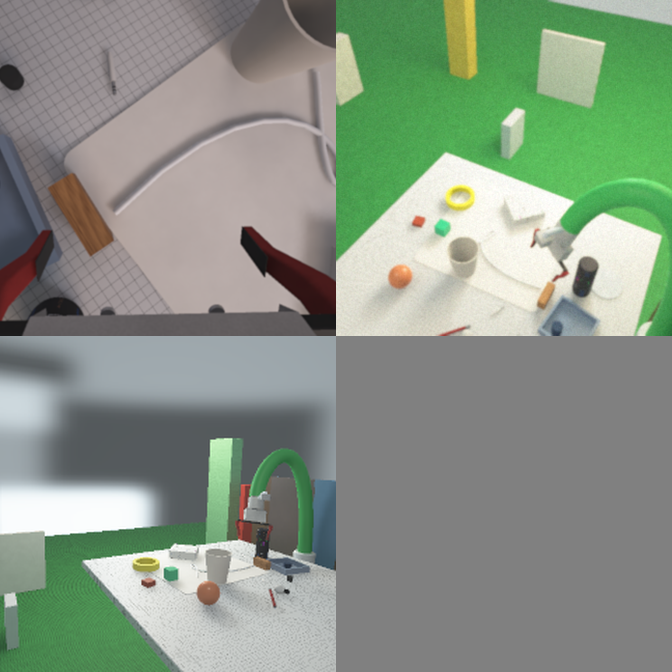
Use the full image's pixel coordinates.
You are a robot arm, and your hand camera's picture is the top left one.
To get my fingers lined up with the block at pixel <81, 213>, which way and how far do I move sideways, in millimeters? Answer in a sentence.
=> The TCP must translate sideways to align with the block at pixel <81, 213>, by 49 mm left.
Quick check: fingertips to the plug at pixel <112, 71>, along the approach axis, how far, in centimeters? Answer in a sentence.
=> The approach depth from the fingertips to the plug at pixel <112, 71> is about 14.9 cm.
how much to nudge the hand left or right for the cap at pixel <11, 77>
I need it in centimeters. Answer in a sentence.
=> The lateral offset of the cap at pixel <11, 77> from the gripper fingertips is 11.7 cm left.
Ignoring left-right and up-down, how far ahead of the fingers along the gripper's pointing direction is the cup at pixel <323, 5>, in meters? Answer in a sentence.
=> The approach depth from the fingertips to the cup at pixel <323, 5> is about 0.137 m.
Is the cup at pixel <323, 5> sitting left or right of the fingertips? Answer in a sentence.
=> Relative to the end effector, the cup at pixel <323, 5> falls on the right.
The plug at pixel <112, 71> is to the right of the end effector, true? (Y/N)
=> N.
